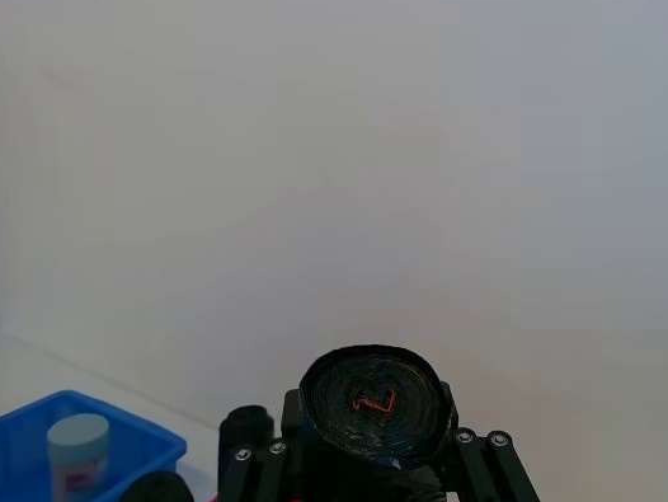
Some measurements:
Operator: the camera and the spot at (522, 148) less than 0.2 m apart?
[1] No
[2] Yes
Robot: 1
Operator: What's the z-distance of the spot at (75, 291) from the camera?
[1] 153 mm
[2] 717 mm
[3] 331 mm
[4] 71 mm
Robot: 2
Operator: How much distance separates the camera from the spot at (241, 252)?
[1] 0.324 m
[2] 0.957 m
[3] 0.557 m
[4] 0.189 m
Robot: 3
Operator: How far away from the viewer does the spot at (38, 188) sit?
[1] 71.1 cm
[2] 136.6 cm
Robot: 1
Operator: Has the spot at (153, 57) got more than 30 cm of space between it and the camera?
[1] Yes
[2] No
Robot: 1
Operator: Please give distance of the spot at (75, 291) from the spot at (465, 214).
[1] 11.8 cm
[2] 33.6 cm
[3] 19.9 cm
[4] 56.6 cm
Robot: 4
